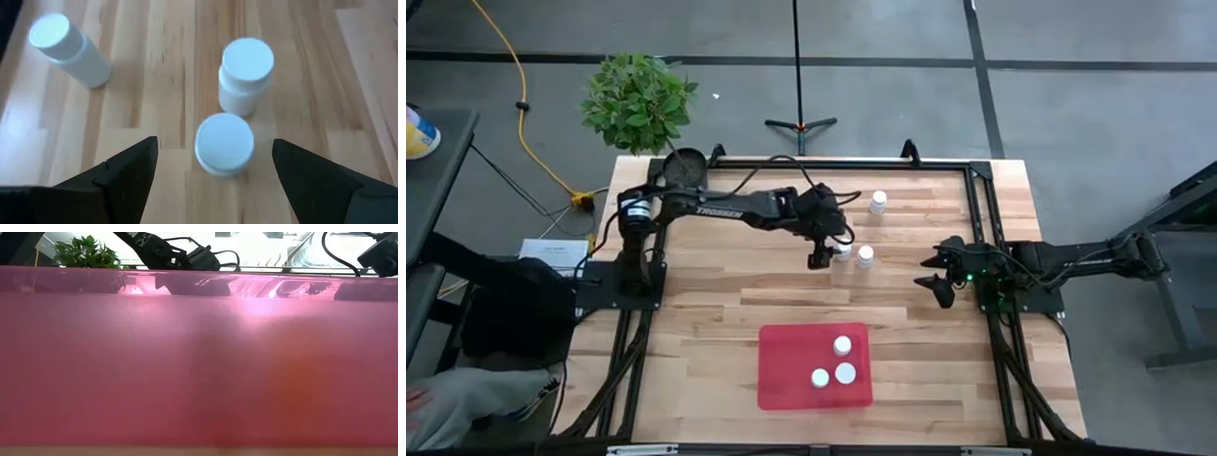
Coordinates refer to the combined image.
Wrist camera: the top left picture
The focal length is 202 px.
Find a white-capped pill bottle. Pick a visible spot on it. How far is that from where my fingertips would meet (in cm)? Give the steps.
Where the fingertips would meet: at (218, 149), depth ≈ 11.0 cm
White-capped pill bottle: at (224, 144), depth ≈ 12.1 cm
Ahead = object depth - fingertip depth = 12.1 - 11.0 = 1.1 cm
Right of the fingertips ≈ 0.5 cm
Down from the fingertips ≈ -0.1 cm
Total distance = √(ahead² + right² + down²) = √(1.1² + 0.5² + (-0.1)²) = 1.2 cm
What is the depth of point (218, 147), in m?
0.121
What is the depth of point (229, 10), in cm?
24.4
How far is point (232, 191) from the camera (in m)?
0.176
